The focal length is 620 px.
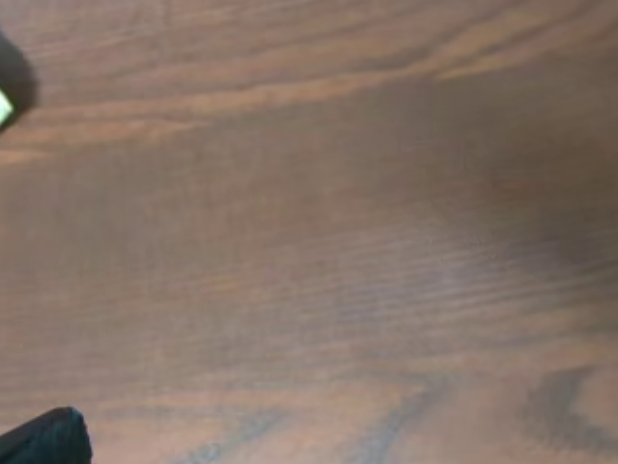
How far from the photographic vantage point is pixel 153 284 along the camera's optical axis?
0.362 m

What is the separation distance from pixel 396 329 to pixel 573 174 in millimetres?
129

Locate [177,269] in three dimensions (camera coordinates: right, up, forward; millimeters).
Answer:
(-73, -21, 361)

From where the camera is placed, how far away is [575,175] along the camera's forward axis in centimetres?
32.2

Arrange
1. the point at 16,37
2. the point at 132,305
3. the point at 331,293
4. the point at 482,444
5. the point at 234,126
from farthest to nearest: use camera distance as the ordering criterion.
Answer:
the point at 16,37 → the point at 234,126 → the point at 132,305 → the point at 331,293 → the point at 482,444

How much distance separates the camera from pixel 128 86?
415mm

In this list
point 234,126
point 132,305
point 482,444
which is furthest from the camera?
point 234,126

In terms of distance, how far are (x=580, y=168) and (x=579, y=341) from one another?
3.76 inches

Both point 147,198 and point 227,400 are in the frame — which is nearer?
point 227,400

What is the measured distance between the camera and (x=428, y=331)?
0.314 meters

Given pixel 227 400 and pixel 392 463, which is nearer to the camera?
pixel 392 463

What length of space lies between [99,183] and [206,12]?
0.134m

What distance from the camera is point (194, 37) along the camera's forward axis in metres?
0.416

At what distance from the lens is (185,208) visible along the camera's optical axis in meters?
0.374

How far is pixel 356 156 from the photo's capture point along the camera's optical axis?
1.174 feet

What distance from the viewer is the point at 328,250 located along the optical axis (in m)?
0.343

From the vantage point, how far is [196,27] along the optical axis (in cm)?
41.9

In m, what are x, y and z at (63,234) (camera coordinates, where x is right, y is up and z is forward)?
(-0.145, -0.002, 0.388)

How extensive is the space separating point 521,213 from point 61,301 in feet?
0.869

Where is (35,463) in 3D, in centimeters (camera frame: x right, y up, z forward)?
(-3.6, -3.1, 8.6)

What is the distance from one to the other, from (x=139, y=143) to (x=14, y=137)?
8.9 cm

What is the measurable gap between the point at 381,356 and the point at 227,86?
0.643 feet

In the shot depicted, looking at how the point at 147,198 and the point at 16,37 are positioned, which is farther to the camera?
the point at 16,37
